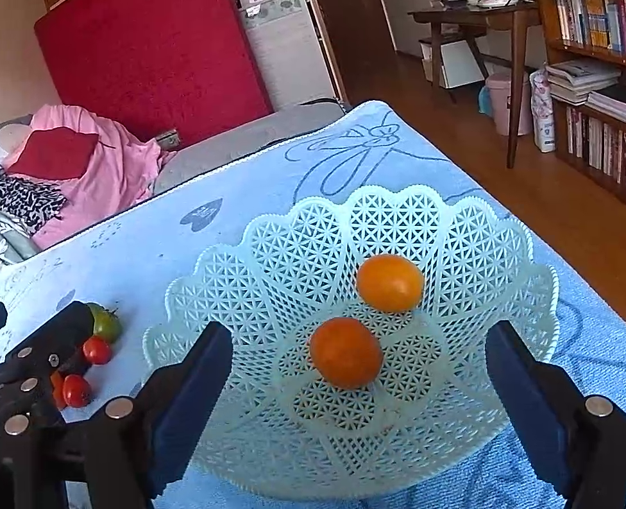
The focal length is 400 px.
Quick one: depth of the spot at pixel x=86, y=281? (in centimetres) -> That's 46.0 centimeters.
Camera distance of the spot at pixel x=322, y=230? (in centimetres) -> I'd estimate 29.0 centimeters.
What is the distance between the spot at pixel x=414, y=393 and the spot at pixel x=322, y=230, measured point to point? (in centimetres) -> About 13.9 centimeters apart.
